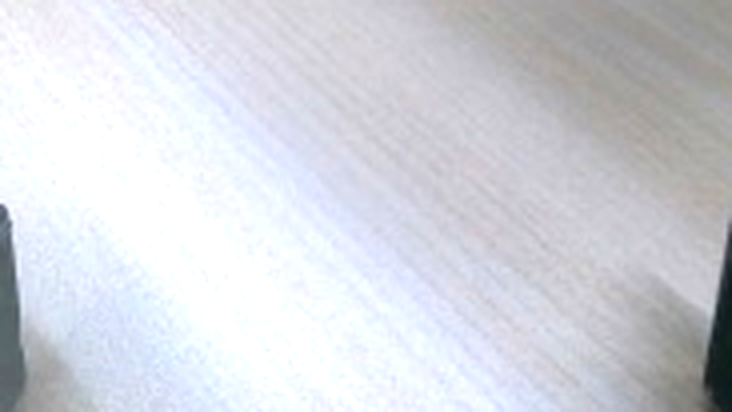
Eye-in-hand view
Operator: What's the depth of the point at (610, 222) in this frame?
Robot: around 4.5 in
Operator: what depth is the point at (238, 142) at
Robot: around 4.6 in
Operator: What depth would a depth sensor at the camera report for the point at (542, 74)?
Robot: around 5.0 in
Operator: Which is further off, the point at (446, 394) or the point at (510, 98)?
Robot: the point at (510, 98)
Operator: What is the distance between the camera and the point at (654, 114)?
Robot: around 4.9 in
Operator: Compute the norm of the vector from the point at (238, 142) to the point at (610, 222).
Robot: around 2.0 in
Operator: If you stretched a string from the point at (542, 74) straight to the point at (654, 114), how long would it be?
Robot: around 0.6 in
